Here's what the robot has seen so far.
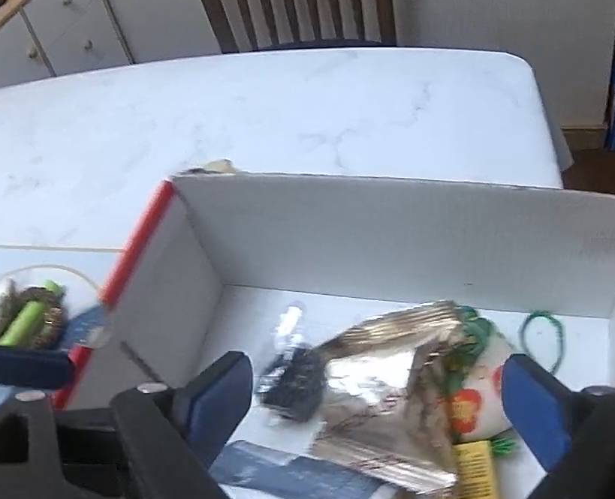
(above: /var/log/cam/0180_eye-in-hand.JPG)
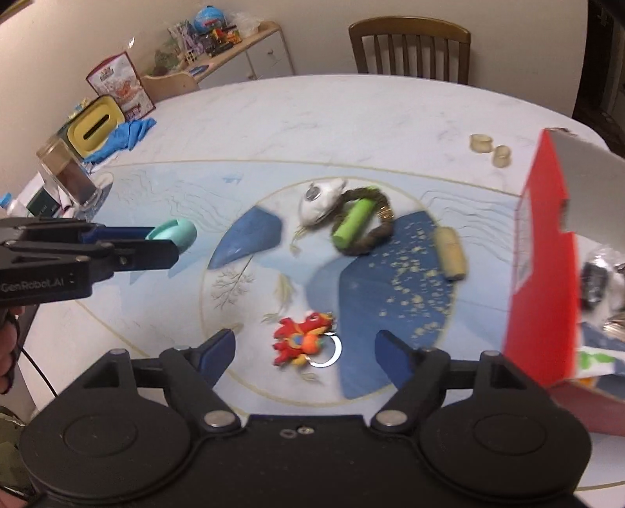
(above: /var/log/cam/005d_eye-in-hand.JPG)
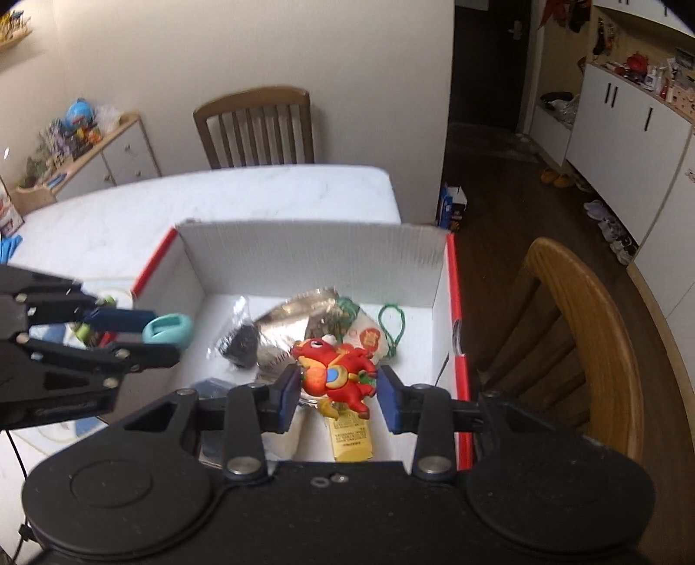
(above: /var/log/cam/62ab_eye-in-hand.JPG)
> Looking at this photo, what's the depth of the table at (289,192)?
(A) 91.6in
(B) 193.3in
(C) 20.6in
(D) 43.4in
C
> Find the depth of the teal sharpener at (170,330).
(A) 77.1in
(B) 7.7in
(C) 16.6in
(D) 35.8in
B
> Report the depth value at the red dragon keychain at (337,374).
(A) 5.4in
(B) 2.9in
A
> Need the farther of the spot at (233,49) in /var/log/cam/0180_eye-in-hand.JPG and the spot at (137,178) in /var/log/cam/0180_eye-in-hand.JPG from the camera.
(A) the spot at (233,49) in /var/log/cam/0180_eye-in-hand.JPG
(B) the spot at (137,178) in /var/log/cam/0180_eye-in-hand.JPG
A
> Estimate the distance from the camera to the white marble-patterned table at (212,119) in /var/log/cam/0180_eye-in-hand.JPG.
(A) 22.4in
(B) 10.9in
A
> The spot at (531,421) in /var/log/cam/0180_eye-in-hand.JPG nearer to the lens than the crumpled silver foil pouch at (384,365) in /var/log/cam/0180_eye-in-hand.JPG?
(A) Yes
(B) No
A
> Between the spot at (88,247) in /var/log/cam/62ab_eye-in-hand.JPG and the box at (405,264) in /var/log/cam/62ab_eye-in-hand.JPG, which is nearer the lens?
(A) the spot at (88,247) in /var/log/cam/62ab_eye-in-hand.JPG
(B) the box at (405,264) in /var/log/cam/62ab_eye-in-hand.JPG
B
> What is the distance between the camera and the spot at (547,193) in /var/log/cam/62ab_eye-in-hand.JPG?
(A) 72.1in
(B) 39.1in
A
